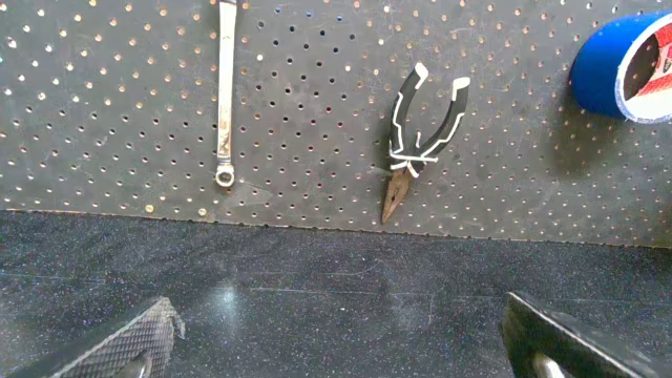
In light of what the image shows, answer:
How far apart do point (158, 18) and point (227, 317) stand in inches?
9.64

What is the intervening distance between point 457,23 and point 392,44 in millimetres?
59

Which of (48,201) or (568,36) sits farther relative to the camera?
(48,201)

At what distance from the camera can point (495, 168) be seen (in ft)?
1.180

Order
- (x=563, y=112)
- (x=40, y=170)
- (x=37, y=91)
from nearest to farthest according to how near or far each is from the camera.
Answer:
(x=37, y=91)
(x=40, y=170)
(x=563, y=112)

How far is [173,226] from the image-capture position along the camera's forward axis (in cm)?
34.4

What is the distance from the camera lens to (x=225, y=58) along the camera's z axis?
0.284 m

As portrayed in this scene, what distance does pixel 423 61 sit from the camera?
0.306 m

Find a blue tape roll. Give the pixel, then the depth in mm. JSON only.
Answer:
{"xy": [625, 67], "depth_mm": 278}

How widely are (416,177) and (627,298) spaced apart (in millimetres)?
246

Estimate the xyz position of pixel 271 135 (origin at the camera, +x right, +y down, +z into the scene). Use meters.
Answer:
(-0.055, -0.051, 0.323)

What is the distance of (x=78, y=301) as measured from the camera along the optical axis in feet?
0.840

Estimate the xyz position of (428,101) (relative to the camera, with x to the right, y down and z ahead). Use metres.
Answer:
(0.095, -0.084, 0.322)

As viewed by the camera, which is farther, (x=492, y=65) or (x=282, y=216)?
(x=282, y=216)

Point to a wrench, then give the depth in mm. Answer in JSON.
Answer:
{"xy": [223, 96], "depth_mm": 298}

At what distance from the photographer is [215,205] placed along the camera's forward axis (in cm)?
35.0

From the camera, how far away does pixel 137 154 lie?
0.320m

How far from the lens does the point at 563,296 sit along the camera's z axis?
13.09 inches

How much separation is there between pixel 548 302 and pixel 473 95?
0.211m
